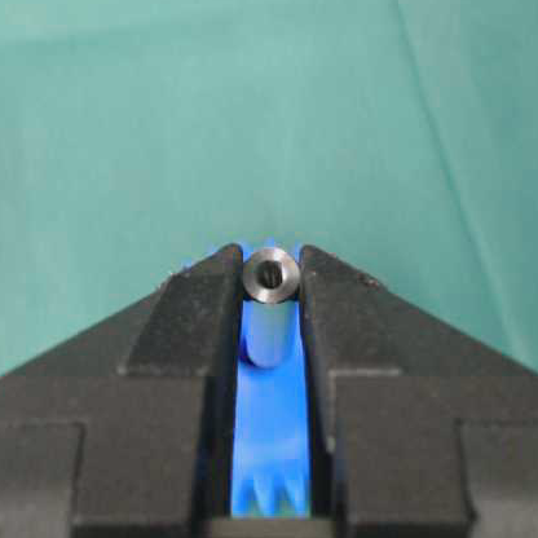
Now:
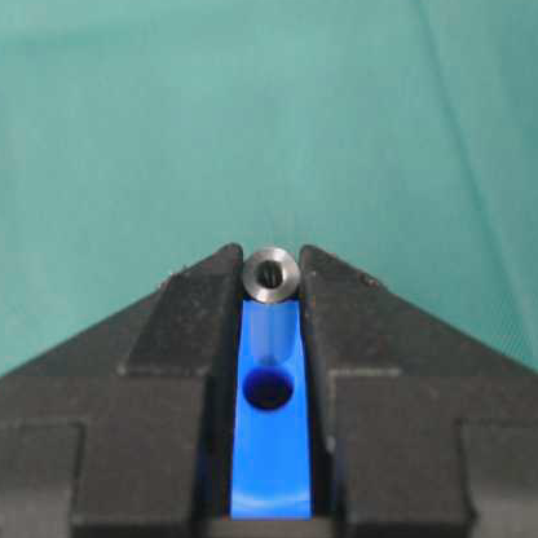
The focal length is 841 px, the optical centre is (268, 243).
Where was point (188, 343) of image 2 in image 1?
on the gripper
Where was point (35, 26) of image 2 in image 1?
[40, 33]
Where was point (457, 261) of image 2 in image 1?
[434, 252]
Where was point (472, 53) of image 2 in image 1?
[451, 59]
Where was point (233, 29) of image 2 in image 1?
[226, 35]
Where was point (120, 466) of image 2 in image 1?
on the gripper
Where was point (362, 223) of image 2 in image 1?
[347, 216]
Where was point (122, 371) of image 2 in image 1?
on the gripper
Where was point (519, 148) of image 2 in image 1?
[493, 147]
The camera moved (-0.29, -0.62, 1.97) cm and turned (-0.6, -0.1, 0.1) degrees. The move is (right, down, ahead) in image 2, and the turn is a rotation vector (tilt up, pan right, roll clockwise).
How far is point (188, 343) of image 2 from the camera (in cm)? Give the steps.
In image 1: it moves with the camera, so can't triangulate
Depth by eye ≈ 10.5 cm
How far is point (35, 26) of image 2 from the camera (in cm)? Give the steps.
In image 1: (40, 33)
Lens distortion: small
Without the rotation = (40, 33) rotated by (0.6, 0.1, -0.1) degrees = (41, 24)
Shift in x = 41 - 35 = 6 px, too small to triangulate
Depth by eye ≈ 32.3 cm
